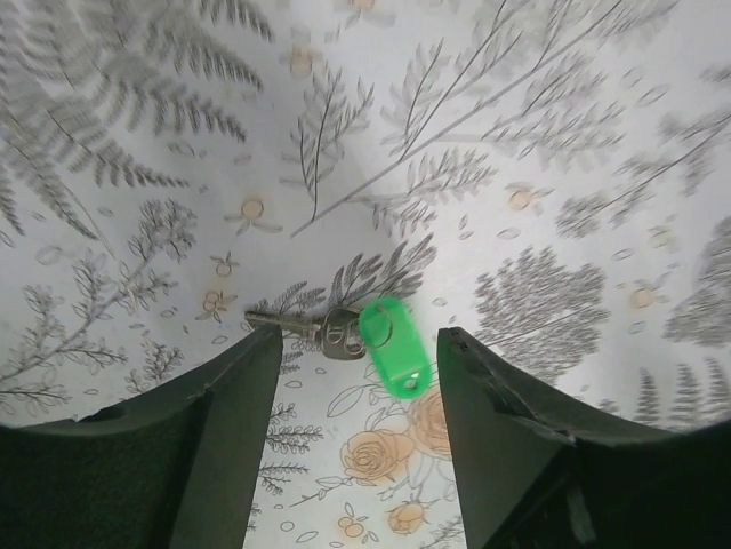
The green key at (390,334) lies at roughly 185 mm from the camera.
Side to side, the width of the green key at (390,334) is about 22 mm.
